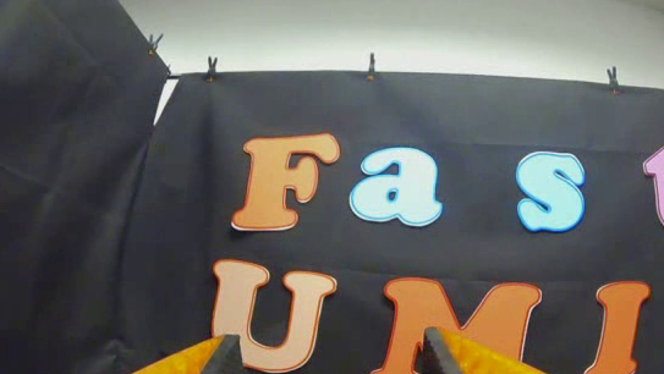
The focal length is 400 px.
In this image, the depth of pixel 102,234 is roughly 35.1 inches.
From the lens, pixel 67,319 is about 28.5 inches away.
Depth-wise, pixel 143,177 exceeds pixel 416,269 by 7.8 inches.
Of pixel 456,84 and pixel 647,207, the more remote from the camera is pixel 456,84.
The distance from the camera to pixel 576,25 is 71.6 inches.
